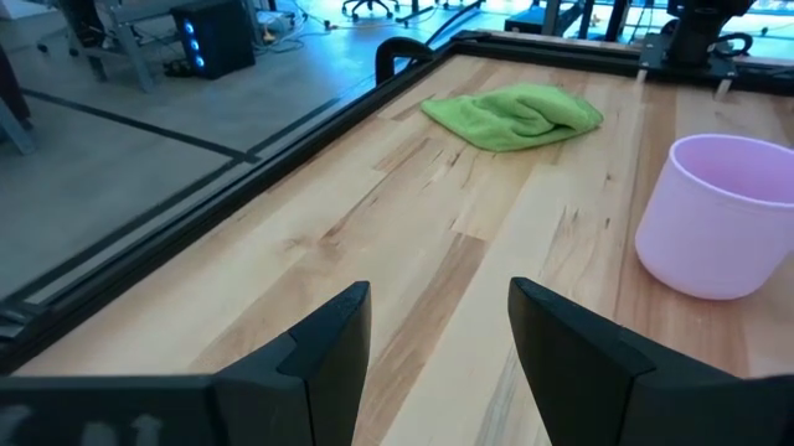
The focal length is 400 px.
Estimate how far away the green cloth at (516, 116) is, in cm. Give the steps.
Physical span ≈ 17.0 cm
Edges: (449, 128), (590, 105)
Span in pixels = √((590 - 449)² + (128 - 105)²) = 143 px
Depth = focal length × physical span / span in pixels = 400 × 17.0 / 143 = 47.6 cm
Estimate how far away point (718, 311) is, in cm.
27.4
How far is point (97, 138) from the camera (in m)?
2.39
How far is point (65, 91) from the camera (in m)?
2.99
